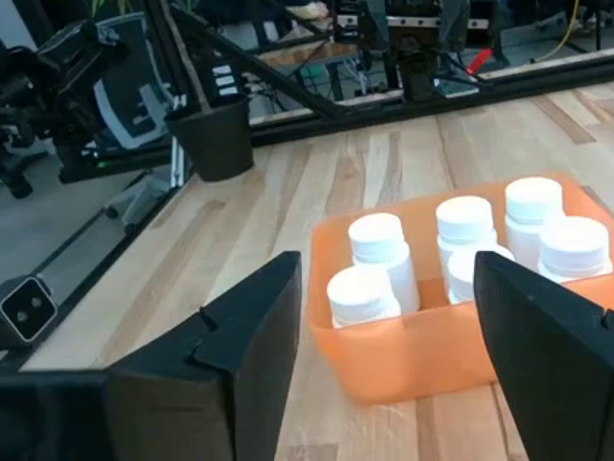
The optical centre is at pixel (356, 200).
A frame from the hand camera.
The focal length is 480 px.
How many inches is the bottle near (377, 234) from the camera along each axis? The axes are x right, y up, z backward; give signed x, y, z.
0.5, -0.8, -10.6
